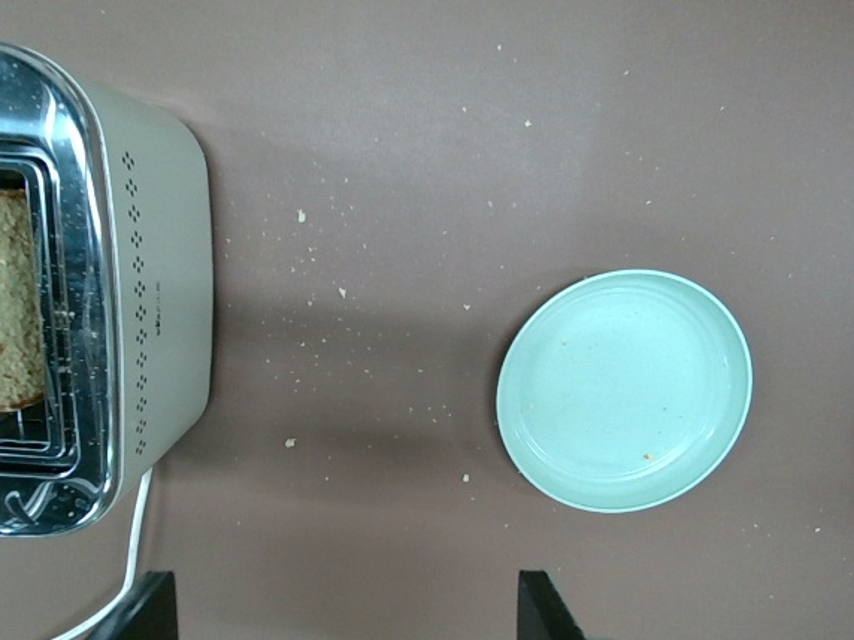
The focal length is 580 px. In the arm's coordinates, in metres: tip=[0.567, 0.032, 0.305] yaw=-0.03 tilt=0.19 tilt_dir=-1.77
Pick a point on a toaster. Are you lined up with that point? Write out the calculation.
Toaster: at (109, 170)
Going straight down, the gripper lands at: (384, 337)
Offset right in the picture ≈ -0.122 m
Offset up in the picture ≈ 0.122 m
Picture right, in the arm's axes = (cos(yaw), sin(yaw)) = (cos(-0.03), sin(-0.03)) = (1.000, -0.030)
Picture up, in the arm's axes = (-sin(yaw), cos(yaw)) = (0.030, 1.000)
Move = offset right × picture right + offset up × picture up = -0.122 × (1.000, -0.030) + 0.122 × (0.030, 1.000) = (-0.118, 0.126) m
Goal = tip + move = (0.567, 0.032) + (-0.118, 0.126) = (0.449, 0.158) m
Distance to move = √((-0.118)² + 0.126²) = 0.173 m
Lined up (within 0.02 m)? 0.173 ≥ 0.02, so no
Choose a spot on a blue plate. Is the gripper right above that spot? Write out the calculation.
Blue plate: at (624, 391)
Going straight down, the gripper lands at: (384, 337)
Offset right in the picture ≈ 0.194 m
Offset up in the picture ≈ -0.047 m
Picture right, in the arm's axes = (cos(yaw), sin(yaw)) = (cos(-0.03), sin(-0.03)) = (1.000, -0.030)
Picture up, in the arm's axes = (-sin(yaw), cos(yaw)) = (0.030, 1.000)
Move = offset right × picture right + offset up × picture up = 0.194 × (1.000, -0.030) + (-0.047) × (0.030, 1.000) = (0.193, -0.053) m
Goal = tip + move = (0.567, 0.032) + (0.193, -0.053) = (0.760, -0.021) m
Distance to move = √(0.193² + (-0.053)²) = 0.200 m
Lined up (within 0.02 m)? 0.200 ≥ 0.02, so no
